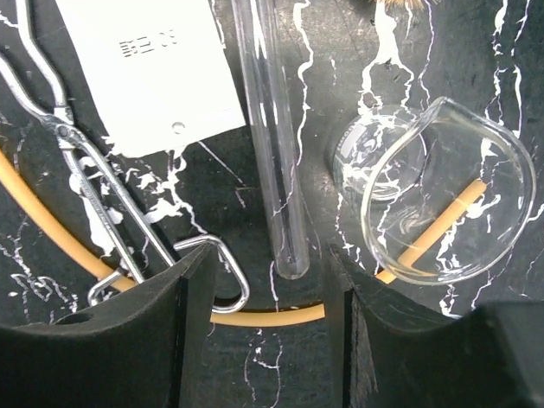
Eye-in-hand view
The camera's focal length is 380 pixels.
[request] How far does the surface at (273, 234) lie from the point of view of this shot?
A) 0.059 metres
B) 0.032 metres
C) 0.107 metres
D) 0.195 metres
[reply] D
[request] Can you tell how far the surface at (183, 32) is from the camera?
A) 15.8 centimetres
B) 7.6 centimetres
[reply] A
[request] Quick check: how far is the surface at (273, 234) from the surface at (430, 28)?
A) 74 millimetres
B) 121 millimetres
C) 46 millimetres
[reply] B
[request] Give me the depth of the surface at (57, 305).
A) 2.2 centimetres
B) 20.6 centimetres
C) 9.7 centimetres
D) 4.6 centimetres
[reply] B
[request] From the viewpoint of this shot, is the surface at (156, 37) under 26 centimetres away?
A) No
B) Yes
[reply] B
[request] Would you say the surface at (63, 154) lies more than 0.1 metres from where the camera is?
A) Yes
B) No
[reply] A
